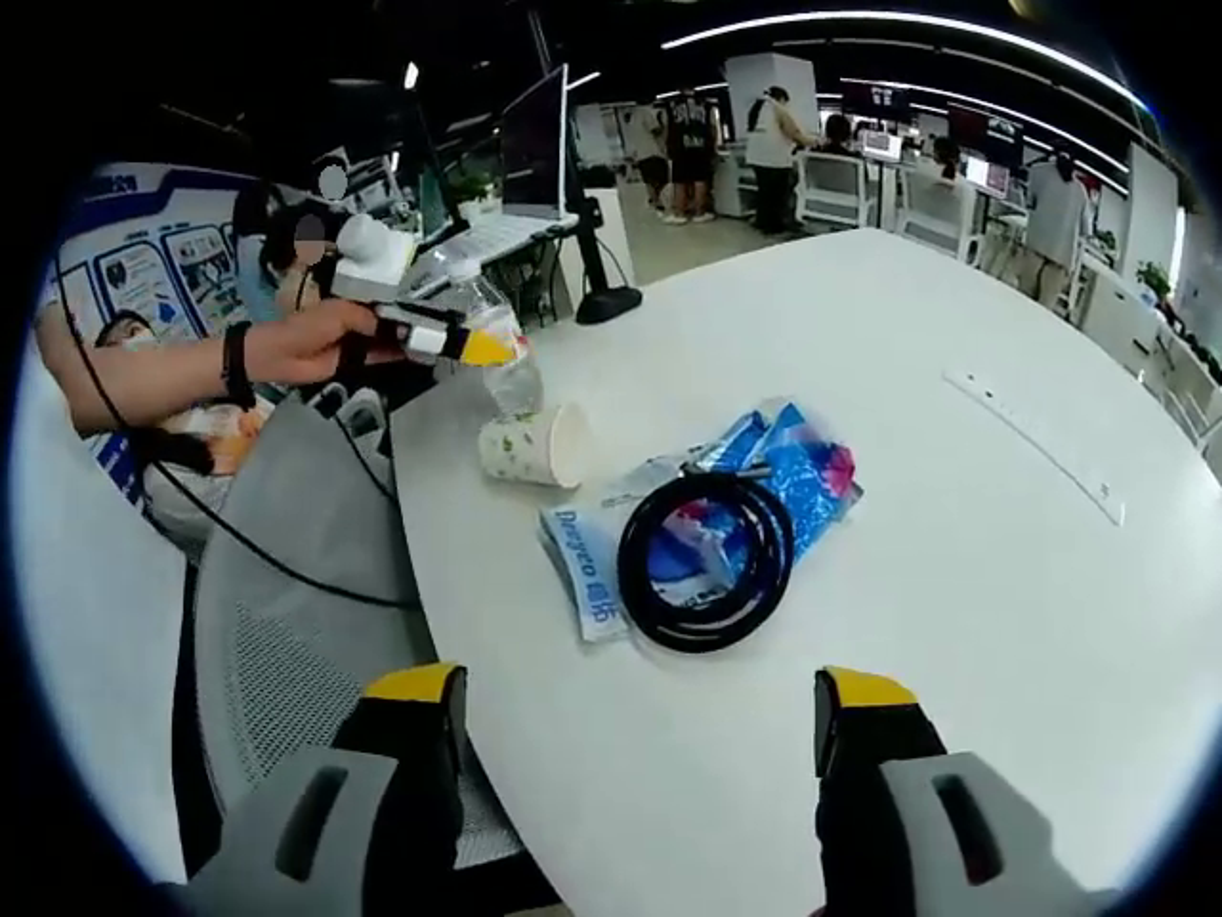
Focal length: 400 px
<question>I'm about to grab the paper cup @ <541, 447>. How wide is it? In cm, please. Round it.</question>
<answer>approx. 5 centimeters</answer>
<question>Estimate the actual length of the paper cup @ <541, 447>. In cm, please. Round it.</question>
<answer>approx. 9 centimeters</answer>
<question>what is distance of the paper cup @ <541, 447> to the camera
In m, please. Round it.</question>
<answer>approx. 0.30 meters</answer>
